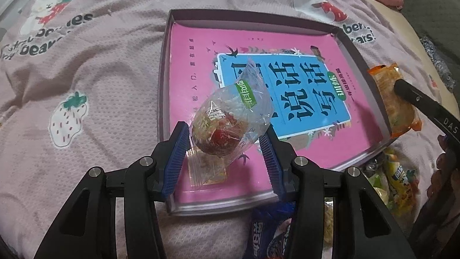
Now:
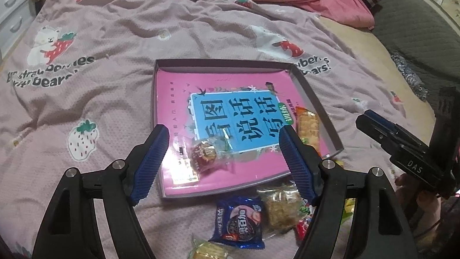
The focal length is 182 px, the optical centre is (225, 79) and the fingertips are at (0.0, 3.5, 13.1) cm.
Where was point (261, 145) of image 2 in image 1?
[313, 126]
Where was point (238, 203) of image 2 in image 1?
[285, 215]
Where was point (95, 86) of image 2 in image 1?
[87, 47]
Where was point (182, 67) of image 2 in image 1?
[205, 21]
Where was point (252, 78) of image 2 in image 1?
[293, 39]
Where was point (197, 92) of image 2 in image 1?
[226, 53]
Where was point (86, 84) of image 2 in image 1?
[78, 46]
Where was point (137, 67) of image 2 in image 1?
[146, 22]
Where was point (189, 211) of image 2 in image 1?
[212, 228]
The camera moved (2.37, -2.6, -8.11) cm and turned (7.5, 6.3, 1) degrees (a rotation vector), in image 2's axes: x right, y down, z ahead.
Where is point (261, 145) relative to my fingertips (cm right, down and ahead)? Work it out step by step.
In image 1: (313, 126)
Lens distortion: too large to triangulate
Depth ~ 26.6 cm
Right of the camera ~ 5.6 cm
Down from the camera ~ 10.2 cm
Offset = (right, down, depth) - fingertips = (5.6, 10.2, 26.6) - (0.0, 3.5, 13.1) = (5.6, 6.7, 13.5) cm
Between the fingers? no
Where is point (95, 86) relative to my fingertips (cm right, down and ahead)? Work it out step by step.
In image 1: (87, 47)
Lens distortion: significant, but it mostly cancels in the depth
Corrected for the turn = (87, 47) rotated by (-7.5, -6.3, -1) degrees = (54, 72)
Shift in x = 54 - 95 = -41 px
Pixels from centre = 54 - 225 = -171 px
Depth = (focal length * move right - pixels from centre * move ahead) / shift = (182 * 2.37 - (-171) * (-8.11)) / (-41) = (431.34 - 1386.81) / (-41) = -955.47 / (-41) = 23.3 cm
Right of the camera ~ -20.4 cm
Down from the camera ~ 1.2 cm
Offset = (right, down, depth) - fingertips = (-20.4, 1.2, 23.3) - (0.0, 3.5, 13.1) = (-20.4, -2.3, 10.2) cm
Between the fingers? no
